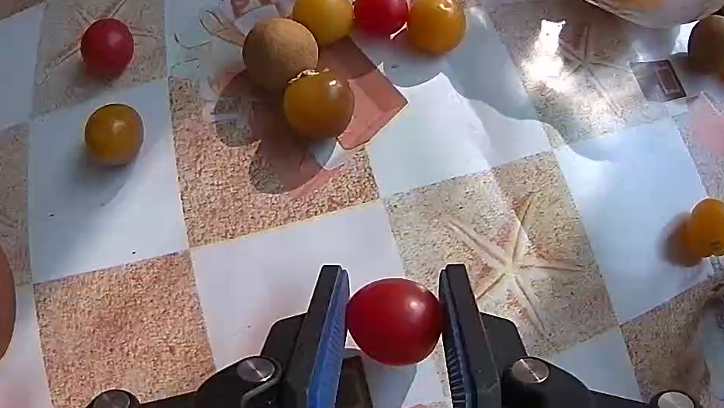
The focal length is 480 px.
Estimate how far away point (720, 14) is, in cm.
20.4
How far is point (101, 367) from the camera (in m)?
0.122
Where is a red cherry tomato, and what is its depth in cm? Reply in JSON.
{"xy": [391, 317], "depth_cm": 11.1}
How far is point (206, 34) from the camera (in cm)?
17.3
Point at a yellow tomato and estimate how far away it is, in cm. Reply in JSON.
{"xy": [322, 8], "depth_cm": 15.9}
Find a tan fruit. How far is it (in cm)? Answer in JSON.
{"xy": [279, 47], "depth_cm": 14.8}
